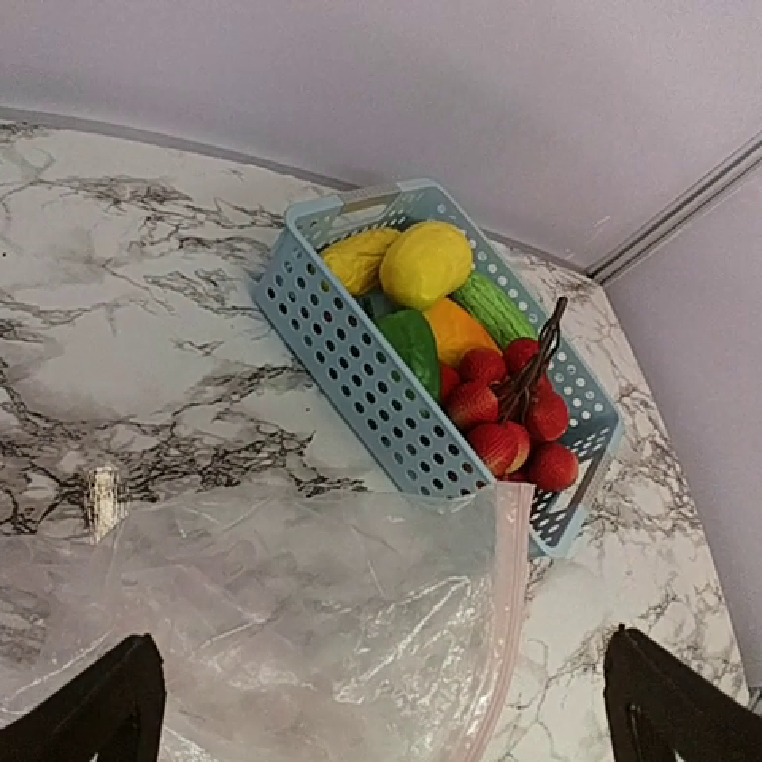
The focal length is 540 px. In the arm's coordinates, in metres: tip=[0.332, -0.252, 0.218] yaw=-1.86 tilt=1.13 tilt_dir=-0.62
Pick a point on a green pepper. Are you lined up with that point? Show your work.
Green pepper: at (405, 329)
Going straight down, the gripper lands at: (161, 686)
Error right in the picture: about 0.107 m
Error up in the picture: about 0.231 m
Picture right, in the arm's axes = (cos(yaw), sin(yaw)) = (cos(-1.86), sin(-1.86)) = (-0.285, -0.958)
Picture up, in the arm's axes = (-sin(yaw), cos(yaw)) = (0.958, -0.285)
Move = error right * picture right + error up * picture up = 0.107 * (-0.285, -0.958) + 0.231 * (0.958, -0.285) = (0.191, -0.168) m
New position = tip + move = (0.332, -0.252) + (0.191, -0.168) = (0.523, -0.420) m
Length of the move = sqrt(0.191^2 + (-0.168)^2) = 0.254 m
Lined up (within 0.02 m)? 0.254 >= 0.02, so no
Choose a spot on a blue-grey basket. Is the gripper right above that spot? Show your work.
Blue-grey basket: at (405, 429)
Going straight down, the gripper lands at: (161, 686)
Error right in the picture: about 0.123 m
Error up in the picture: about 0.171 m
Picture right, in the arm's axes = (cos(yaw), sin(yaw)) = (cos(-1.86), sin(-1.86)) = (-0.285, -0.958)
Picture up, in the arm's axes = (-sin(yaw), cos(yaw)) = (0.958, -0.285)
Move = error right * picture right + error up * picture up = 0.123 * (-0.285, -0.958) + 0.171 * (0.958, -0.285) = (0.129, -0.167) m
New position = tip + move = (0.332, -0.252) + (0.129, -0.167) = (0.461, -0.419) m
Length of the move = sqrt(0.129^2 + (-0.167)^2) = 0.211 m
Lined up (within 0.02 m)? 0.211 >= 0.02, so no
